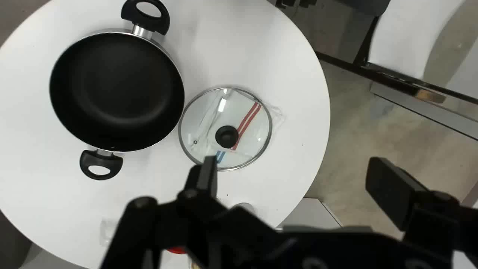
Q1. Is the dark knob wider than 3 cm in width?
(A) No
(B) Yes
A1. (B) Yes

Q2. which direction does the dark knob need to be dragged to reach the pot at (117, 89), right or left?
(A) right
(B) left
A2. (B) left

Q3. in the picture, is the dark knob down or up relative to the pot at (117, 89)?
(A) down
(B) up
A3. (A) down

